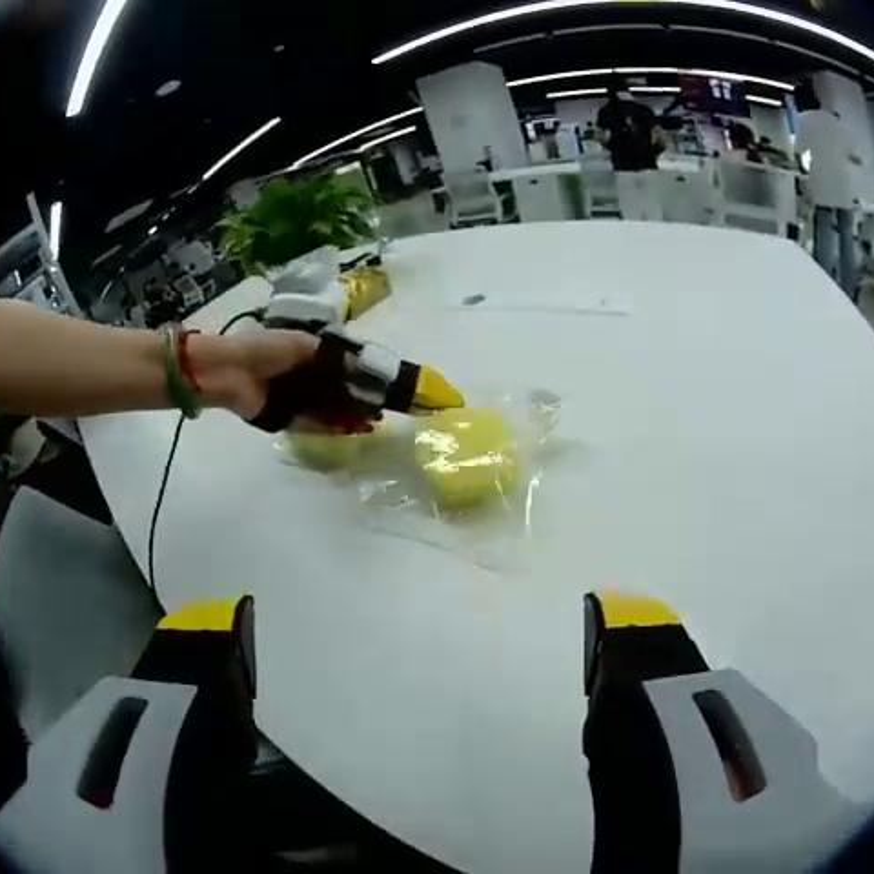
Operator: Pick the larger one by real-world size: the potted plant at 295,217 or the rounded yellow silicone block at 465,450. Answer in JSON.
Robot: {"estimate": "potted plant"}
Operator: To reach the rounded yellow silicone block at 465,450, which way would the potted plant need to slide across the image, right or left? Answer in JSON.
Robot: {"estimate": "right"}
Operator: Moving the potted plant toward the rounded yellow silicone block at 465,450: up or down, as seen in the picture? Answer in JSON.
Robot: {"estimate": "down"}
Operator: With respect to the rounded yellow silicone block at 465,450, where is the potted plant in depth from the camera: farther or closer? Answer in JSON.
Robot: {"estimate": "farther"}
